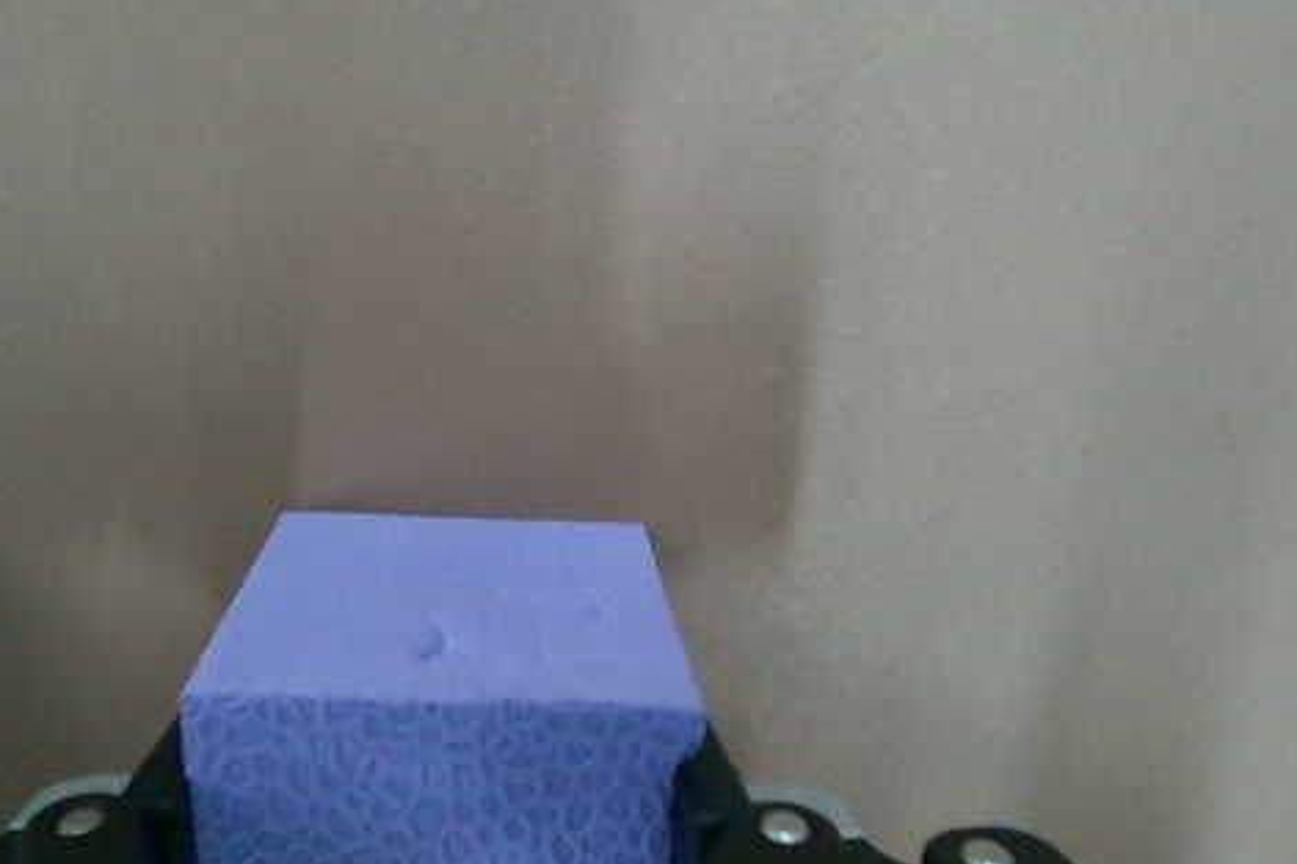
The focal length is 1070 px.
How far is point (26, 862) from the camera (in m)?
0.107
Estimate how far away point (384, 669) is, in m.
0.129
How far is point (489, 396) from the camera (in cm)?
17.5
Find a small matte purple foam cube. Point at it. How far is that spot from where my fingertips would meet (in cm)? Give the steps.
Where the fingertips would meet: at (449, 761), depth: about 16.4 cm
Small matte purple foam cube: at (442, 716), depth: about 12.3 cm
Ahead = object depth - fingertip depth = 12.3 - 16.4 = -4.1 cm
Right of the fingertips: about 0.2 cm
Down from the fingertips: about -2.1 cm
Total distance = sqrt(ahead^2 + right^2 + down^2) = sqrt((-4.1)^2 + 0.2^2 + (-2.1)^2) = 4.6 cm
